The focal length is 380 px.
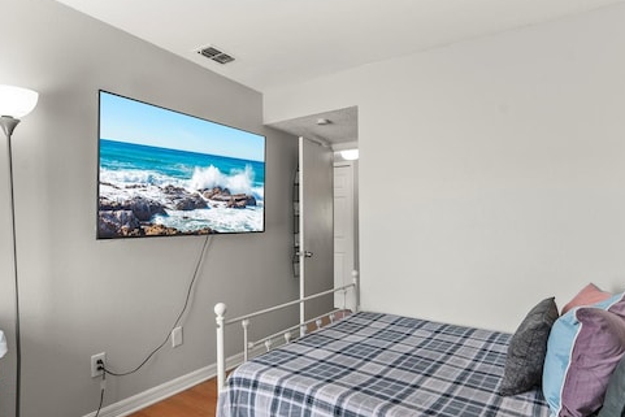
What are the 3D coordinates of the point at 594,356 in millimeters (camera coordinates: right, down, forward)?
(948, 499, 1296)

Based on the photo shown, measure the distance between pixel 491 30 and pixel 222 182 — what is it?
2046mm

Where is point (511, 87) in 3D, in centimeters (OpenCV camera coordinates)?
(123, -75, 241)

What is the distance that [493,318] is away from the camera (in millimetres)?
2447

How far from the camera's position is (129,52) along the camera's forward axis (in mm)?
2462

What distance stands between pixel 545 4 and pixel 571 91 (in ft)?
1.64

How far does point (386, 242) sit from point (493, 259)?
28.6 inches

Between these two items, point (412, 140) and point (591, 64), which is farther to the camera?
point (412, 140)

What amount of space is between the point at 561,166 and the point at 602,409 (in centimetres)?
148

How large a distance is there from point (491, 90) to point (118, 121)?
90.3 inches

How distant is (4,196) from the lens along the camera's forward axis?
1889 millimetres

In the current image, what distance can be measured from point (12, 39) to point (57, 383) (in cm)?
183

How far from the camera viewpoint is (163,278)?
2.64 meters

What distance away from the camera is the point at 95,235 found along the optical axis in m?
2.26

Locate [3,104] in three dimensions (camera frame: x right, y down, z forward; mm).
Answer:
(-1361, -456, 1684)

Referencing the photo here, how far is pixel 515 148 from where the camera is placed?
240 cm

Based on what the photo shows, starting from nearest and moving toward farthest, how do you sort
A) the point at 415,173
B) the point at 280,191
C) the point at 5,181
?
the point at 5,181 < the point at 415,173 < the point at 280,191

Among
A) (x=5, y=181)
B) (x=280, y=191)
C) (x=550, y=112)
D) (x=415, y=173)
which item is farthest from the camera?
(x=280, y=191)

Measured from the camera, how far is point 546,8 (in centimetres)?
218

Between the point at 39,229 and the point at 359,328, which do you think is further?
the point at 359,328

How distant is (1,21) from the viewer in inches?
74.8

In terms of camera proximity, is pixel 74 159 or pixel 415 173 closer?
pixel 74 159

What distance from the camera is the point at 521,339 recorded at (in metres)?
1.58
